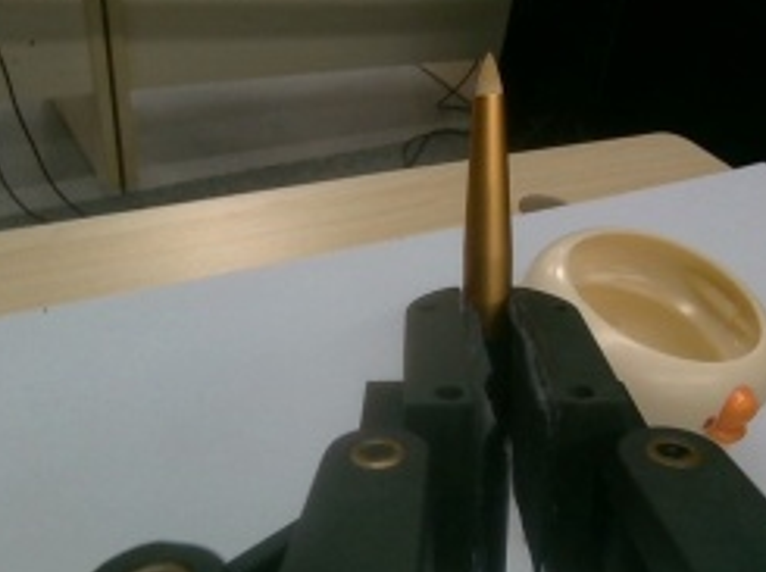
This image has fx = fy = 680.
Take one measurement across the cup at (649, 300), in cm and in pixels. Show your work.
Physical size ≈ 9.4 cm
Edge pixels: (588, 231), (752, 416)
Apparent size = √((752 - 588)² + (416 - 231)²) = 247 px
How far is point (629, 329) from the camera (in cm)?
29.4
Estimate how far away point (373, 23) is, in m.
1.628
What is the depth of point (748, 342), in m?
0.259
